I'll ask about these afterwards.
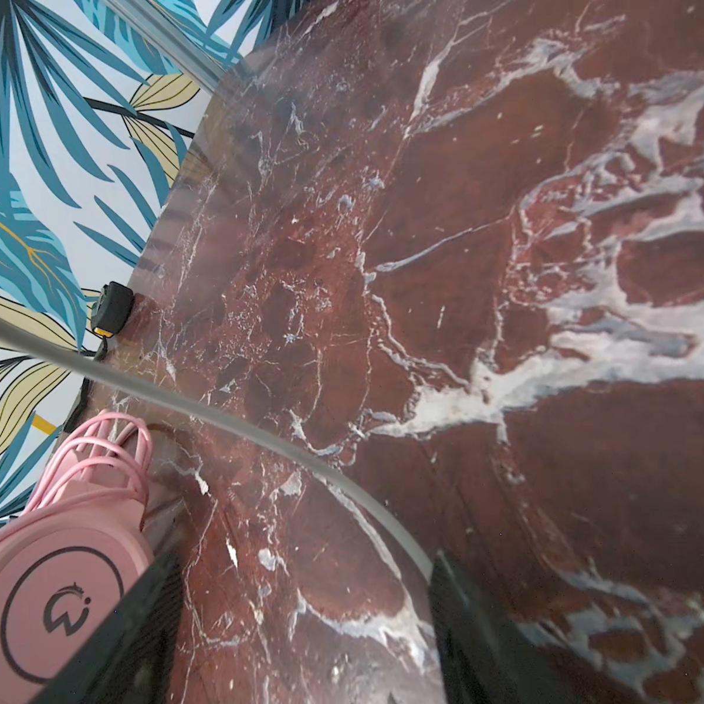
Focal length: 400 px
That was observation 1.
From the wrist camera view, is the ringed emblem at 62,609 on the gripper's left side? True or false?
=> true
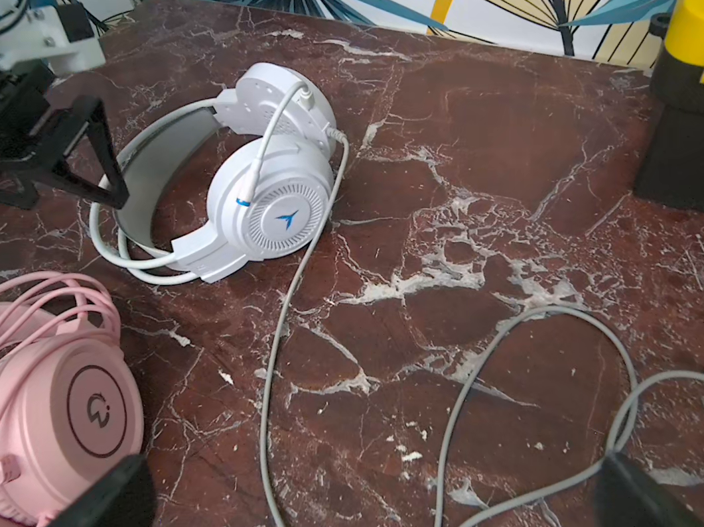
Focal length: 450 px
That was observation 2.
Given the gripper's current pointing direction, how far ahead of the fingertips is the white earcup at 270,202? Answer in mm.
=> 228 mm in the pointing direction.
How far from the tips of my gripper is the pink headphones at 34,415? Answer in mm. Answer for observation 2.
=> roughly 226 mm
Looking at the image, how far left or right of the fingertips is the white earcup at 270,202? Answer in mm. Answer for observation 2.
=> Approximately 68 mm left.
